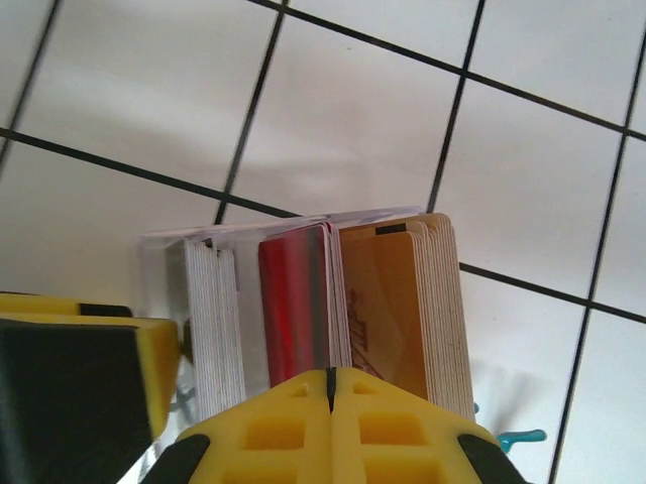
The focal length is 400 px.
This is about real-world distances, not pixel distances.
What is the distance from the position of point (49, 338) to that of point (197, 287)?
0.149 feet

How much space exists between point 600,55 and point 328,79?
157 mm

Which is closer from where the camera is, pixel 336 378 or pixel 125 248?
pixel 336 378

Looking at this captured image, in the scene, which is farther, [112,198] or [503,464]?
[112,198]

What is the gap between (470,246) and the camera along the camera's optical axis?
0.206 metres

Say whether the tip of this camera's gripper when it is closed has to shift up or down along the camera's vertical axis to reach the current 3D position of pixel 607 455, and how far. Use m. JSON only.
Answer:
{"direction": "down", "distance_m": 0.077}

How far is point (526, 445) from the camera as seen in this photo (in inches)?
8.07

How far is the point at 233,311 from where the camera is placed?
0.450 ft

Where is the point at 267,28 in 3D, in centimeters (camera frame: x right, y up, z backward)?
(-2.7, 10.8, -19.7)

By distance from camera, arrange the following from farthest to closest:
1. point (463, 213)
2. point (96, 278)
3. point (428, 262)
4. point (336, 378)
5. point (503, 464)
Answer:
point (463, 213), point (96, 278), point (428, 262), point (336, 378), point (503, 464)

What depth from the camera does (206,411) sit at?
129 mm

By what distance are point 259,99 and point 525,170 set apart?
14.4cm

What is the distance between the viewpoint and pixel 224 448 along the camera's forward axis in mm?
61

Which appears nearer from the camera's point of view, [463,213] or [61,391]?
[61,391]

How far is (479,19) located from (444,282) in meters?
0.170

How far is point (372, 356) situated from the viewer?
0.433 feet

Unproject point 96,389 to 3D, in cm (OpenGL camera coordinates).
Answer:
(-5.9, -3.7, -10.3)

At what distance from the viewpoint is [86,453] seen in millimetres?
100

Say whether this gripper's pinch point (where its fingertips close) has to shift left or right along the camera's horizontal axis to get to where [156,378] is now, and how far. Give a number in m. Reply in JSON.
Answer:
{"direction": "left", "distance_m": 0.052}

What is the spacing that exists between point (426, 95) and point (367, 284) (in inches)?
4.87

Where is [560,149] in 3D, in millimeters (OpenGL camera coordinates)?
(130, 53, -216)

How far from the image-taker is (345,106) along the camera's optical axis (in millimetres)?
201

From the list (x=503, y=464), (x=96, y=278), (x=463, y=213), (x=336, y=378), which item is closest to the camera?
(x=503, y=464)

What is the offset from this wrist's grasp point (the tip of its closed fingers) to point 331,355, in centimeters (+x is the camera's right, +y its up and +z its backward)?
(0.1, 0.0, -3.2)

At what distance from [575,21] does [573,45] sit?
0.014 m

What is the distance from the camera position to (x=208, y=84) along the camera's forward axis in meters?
0.192

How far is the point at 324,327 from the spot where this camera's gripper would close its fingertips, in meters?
0.035
